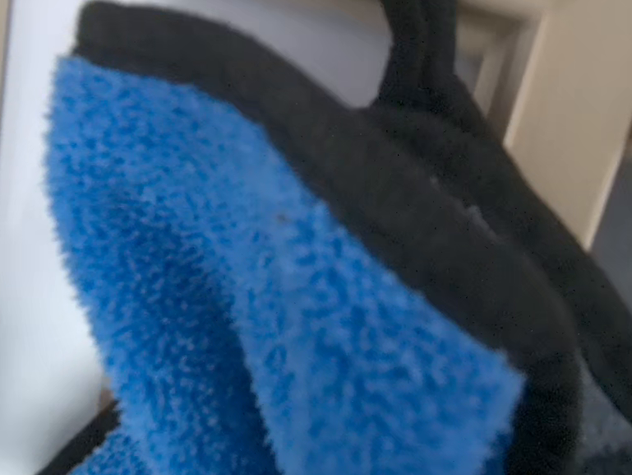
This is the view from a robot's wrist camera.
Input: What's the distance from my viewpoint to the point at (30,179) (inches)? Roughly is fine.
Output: 5
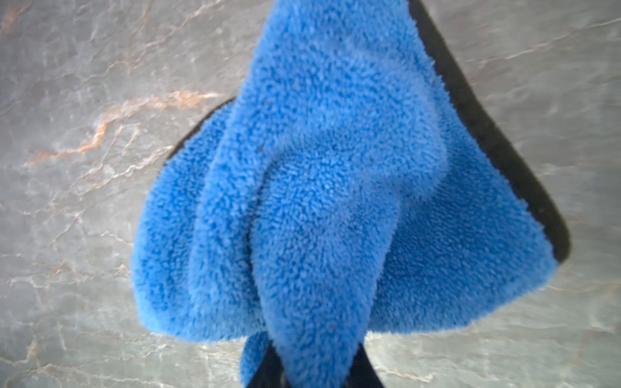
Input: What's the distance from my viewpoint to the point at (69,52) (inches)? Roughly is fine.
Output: 6
